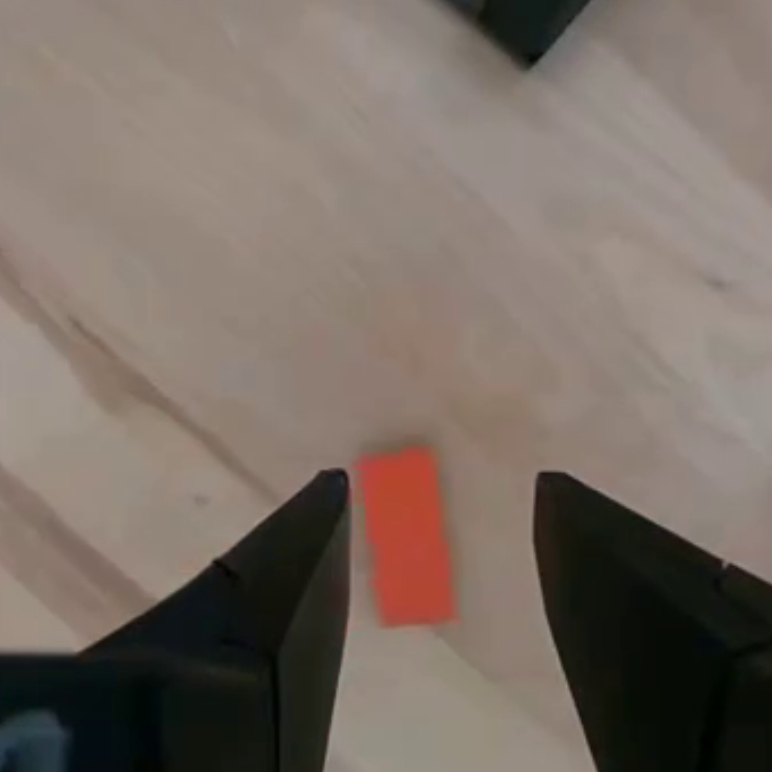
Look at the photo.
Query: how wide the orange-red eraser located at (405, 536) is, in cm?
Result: Around 2.1 cm, I'd say.
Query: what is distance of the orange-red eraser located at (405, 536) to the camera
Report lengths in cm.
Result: Maybe 19.1 cm.
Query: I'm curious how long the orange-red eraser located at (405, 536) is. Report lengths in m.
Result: It's about 0.048 m long.
